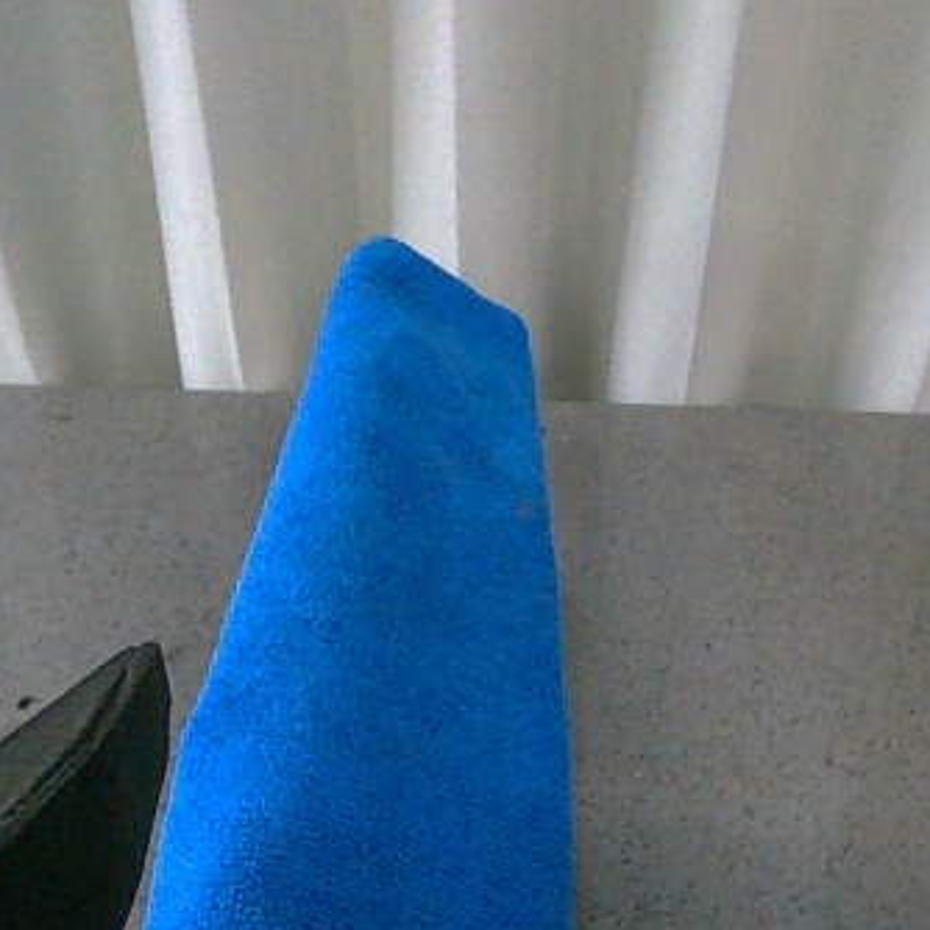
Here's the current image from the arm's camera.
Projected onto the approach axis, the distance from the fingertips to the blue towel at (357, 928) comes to 7.8 cm.
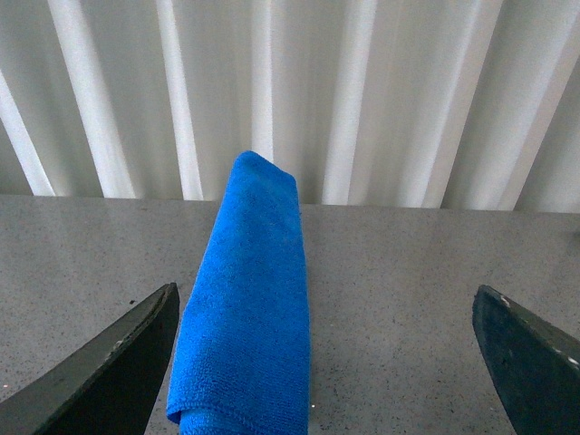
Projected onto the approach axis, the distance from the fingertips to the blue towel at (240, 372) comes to 7.3 cm.
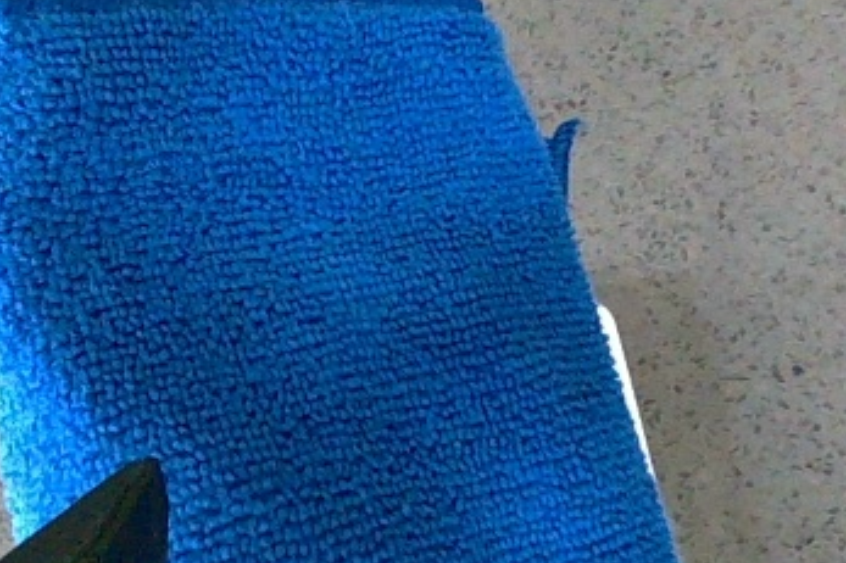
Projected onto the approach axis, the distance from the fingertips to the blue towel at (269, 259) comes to 5.4 cm.
